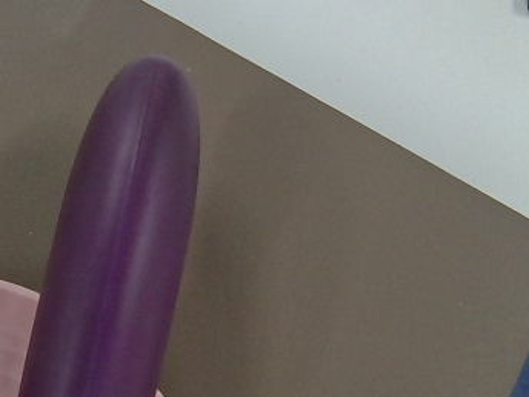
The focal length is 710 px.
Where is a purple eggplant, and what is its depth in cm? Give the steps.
Location: (103, 316)
Edge pixels: (34, 327), (162, 356)
Span in the image = √((162 - 34)² + (356 - 327)²) = 131 px
Physical span ≈ 3.8 cm
Depth = focal length · physical span / span in the image = 710 · 3.8 / 131 = 20.6 cm
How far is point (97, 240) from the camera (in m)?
0.20
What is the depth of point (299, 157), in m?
0.29
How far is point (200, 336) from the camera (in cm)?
27.0
